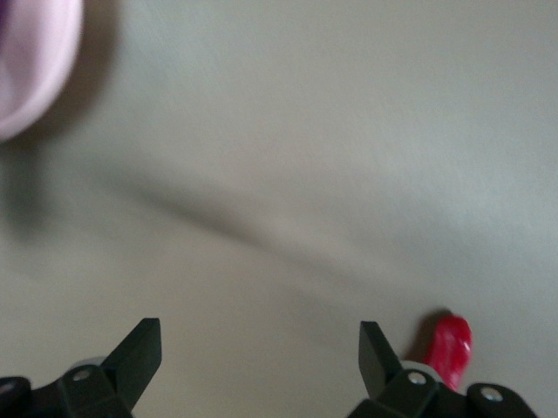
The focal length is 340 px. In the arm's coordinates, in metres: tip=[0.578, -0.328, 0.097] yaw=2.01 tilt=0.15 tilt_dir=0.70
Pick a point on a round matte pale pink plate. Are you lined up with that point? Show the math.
Round matte pale pink plate: pixel (39, 30)
Going straight down, the gripper lands at: (263, 263)
Gap right in the image ~ -0.133 m
Gap up in the image ~ 0.163 m
Image right, in the arm's axes = (cos(yaw), sin(yaw)) = (cos(2.01), sin(2.01)) = (-0.425, 0.905)
Image up, in the arm's axes = (-sin(yaw), cos(yaw)) = (-0.905, -0.425)
Move = gap right * image right + gap up * image up = -0.133 * (-0.425, 0.905) + 0.163 * (-0.905, -0.425) = (-0.091, -0.190) m
Target = tip + move = (0.578, -0.328) + (-0.091, -0.190) = (0.487, -0.518) m
Length of the move = sqrt((-0.091)**2 + (-0.190)**2) = 0.211 m
Lined up (within 0.02 m)? 0.211 >= 0.02, so no
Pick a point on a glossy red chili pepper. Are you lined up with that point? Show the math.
Glossy red chili pepper: pixel (450, 350)
Going straight down, the gripper lands at: (263, 263)
Gap right in the image ~ 0.146 m
Gap up in the image ~ -0.071 m
Image right, in the arm's axes = (cos(yaw), sin(yaw)) = (cos(2.01), sin(2.01)) = (-0.425, 0.905)
Image up, in the arm's axes = (-sin(yaw), cos(yaw)) = (-0.905, -0.425)
Move = gap right * image right + gap up * image up = 0.146 * (-0.425, 0.905) + (-0.071) * (-0.905, -0.425) = (0.002, 0.162) m
Target = tip + move = (0.578, -0.328) + (0.002, 0.162) = (0.580, -0.166) m
Length of the move = sqrt(0.002**2 + 0.162**2) = 0.162 m
Lined up (within 0.02 m)? 0.162 >= 0.02, so no
